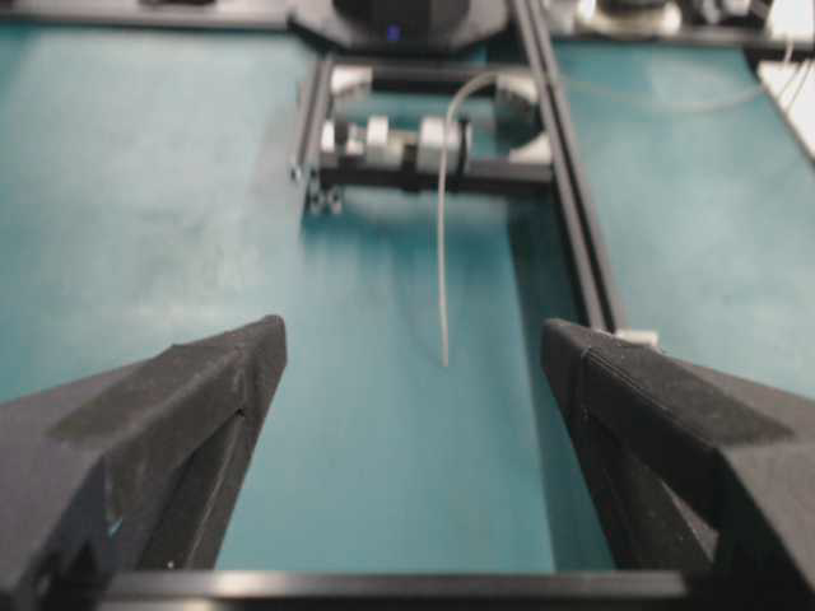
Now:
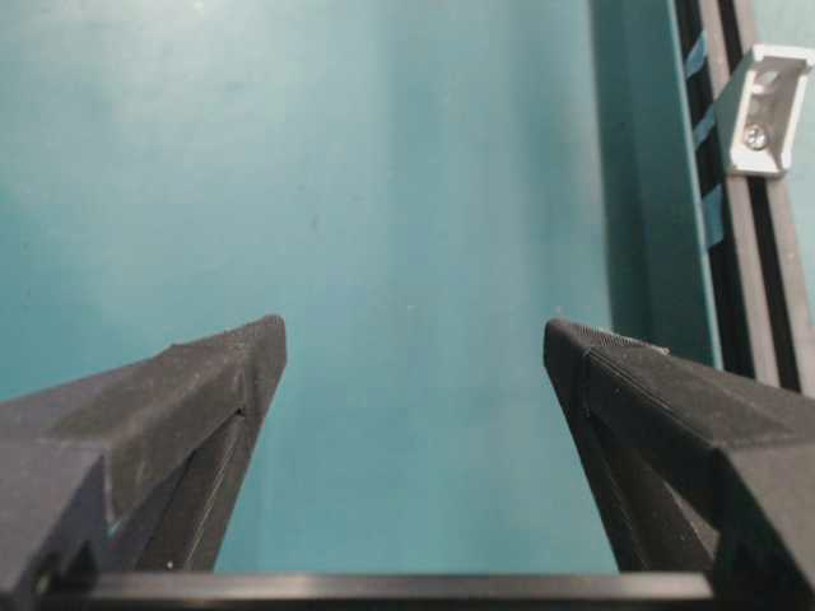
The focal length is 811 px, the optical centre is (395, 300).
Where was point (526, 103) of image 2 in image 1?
[479, 382]
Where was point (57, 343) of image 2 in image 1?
hidden
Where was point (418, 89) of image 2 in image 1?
[403, 374]
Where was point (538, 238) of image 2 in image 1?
[491, 472]
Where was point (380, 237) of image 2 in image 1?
[378, 473]
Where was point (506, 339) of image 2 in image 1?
[471, 543]
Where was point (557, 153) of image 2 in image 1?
[502, 415]
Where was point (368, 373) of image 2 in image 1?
[371, 568]
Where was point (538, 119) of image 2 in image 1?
[488, 392]
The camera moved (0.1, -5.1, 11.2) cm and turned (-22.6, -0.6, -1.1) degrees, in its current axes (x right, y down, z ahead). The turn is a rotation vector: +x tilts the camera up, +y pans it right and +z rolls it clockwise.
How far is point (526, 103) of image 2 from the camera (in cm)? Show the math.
Same point in image 1: (479, 382)
Lens distortion: small
Without the rotation = (479, 382) rotated by (22.6, 0.6, 1.1) degrees = (493, 56)
Disparity in y = 56 - 103 = -47 px
Pixels from centre = 56 - 300 = -244 px
Depth = (focal length * move down - pixels from centre * move ahead) / disparity = (811 * (-5.1) - (-244) * 11.2) / (-47) = (-4136.1 - (-2732.8)) / (-47) = -1403.3 / (-47) = 29.9 cm
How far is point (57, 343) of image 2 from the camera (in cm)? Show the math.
Same point in image 1: hidden, so can't triangulate
Depth by eye ~ 25.6 cm
